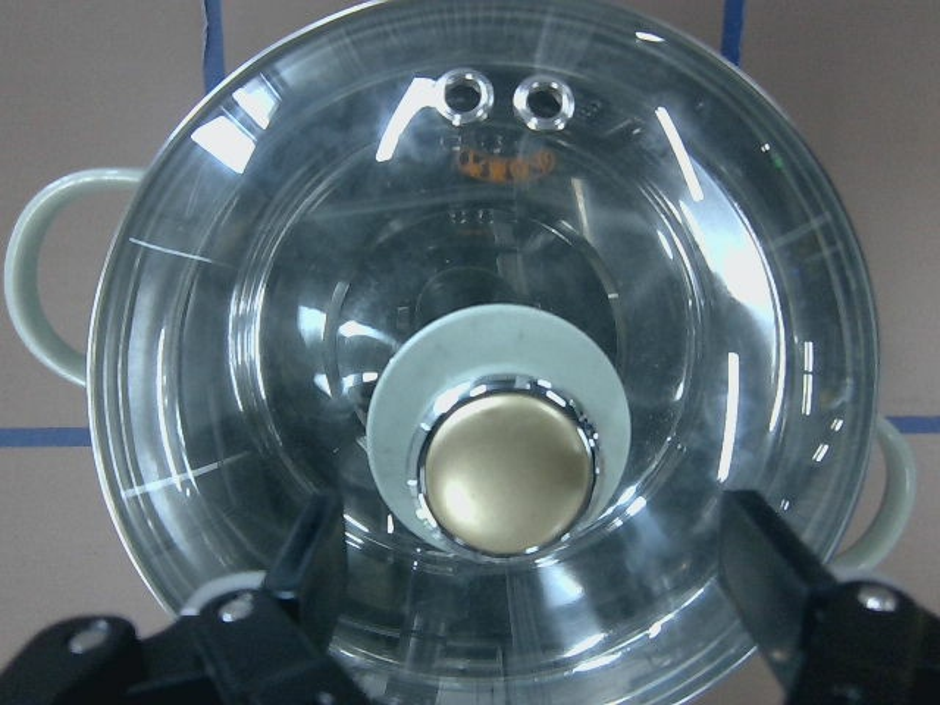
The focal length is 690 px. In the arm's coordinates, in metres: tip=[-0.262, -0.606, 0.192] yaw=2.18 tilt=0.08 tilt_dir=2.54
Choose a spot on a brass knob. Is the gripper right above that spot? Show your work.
Brass knob: pixel (508, 478)
Going straight down, the gripper lands at: (531, 516)
Gap right in the picture ≈ -0.006 m
Gap up in the picture ≈ 0.011 m
Picture right, in the arm's axes = (cos(yaw), sin(yaw)) = (cos(2.18), sin(2.18)) = (-0.572, 0.820)
Picture up, in the arm's axes = (-sin(yaw), cos(yaw)) = (-0.820, -0.572)
Move = gap right × picture right + gap up × picture up = -0.006 × (-0.572, 0.820) + 0.011 × (-0.820, -0.572) = (-0.006, -0.011) m
New position = tip + move = (-0.262, -0.606) + (-0.006, -0.011) = (-0.268, -0.617) m
Length of the move = √((-0.006)² + (-0.011)²) = 0.013 m
Lined up (within 0.02 m)? 0.013 < 0.02, so yes
